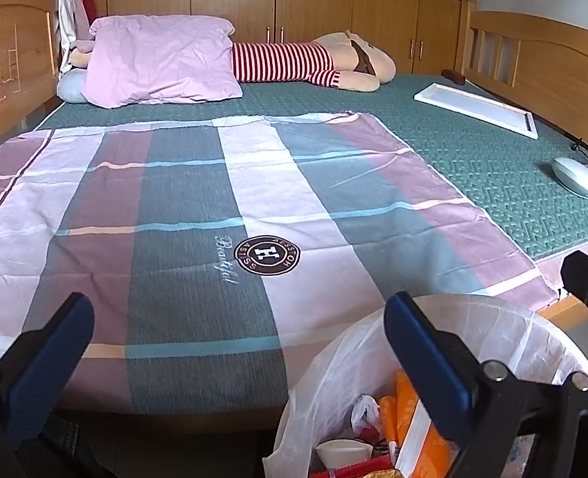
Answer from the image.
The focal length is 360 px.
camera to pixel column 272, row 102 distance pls 1020 mm
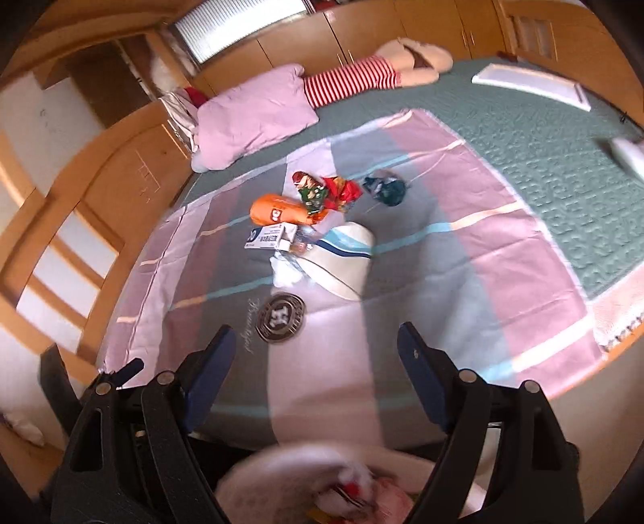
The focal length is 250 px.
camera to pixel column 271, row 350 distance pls 312 mm
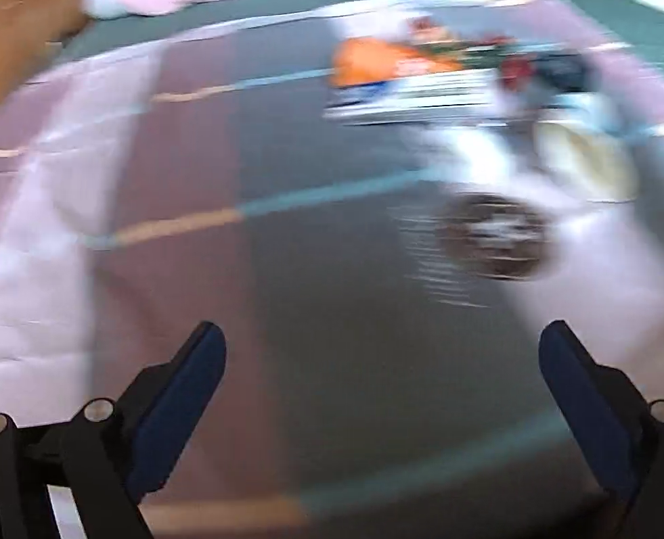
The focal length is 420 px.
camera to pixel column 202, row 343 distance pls 105 mm
